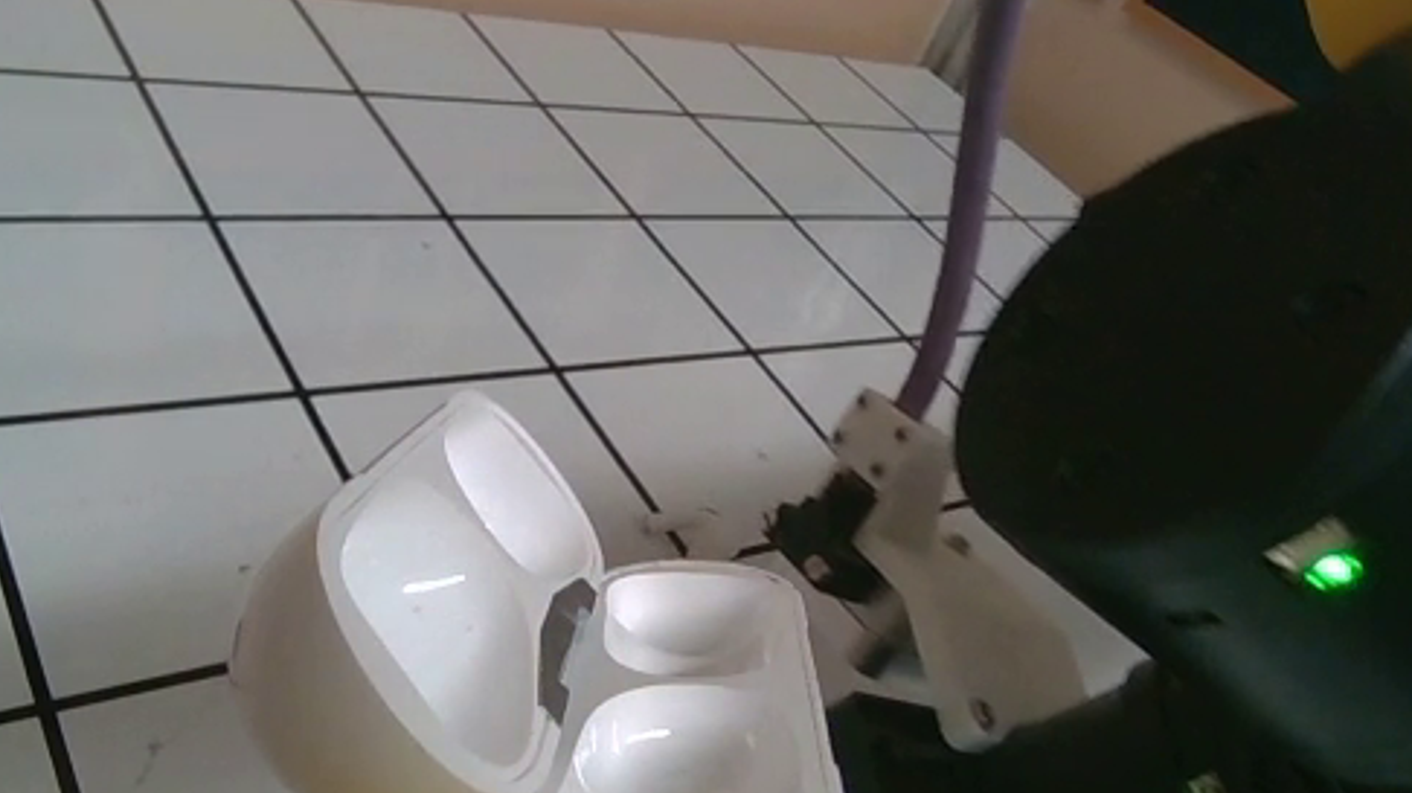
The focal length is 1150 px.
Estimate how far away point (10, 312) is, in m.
0.359
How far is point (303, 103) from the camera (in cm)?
51.1
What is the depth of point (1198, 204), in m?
0.131
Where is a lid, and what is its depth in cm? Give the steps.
Position in the image: (460, 547)
Opposite edges: (372, 465), (564, 706)
Size in the image = √((564 - 372)² + (706 - 465)²) = 308 px
Real size ≈ 2.1 cm
Distance from the camera = focal length × real size / size in the image = 1150 × 2.1 / 308 = 7.8 cm
